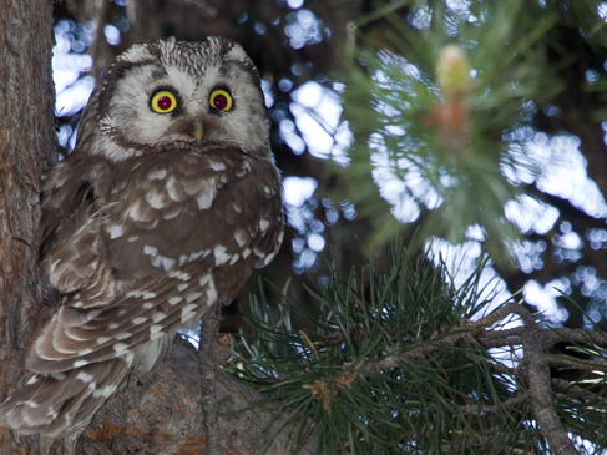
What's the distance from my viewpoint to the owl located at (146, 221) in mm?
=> 573
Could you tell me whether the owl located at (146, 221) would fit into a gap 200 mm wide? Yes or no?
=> Yes.
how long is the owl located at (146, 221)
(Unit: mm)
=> 225
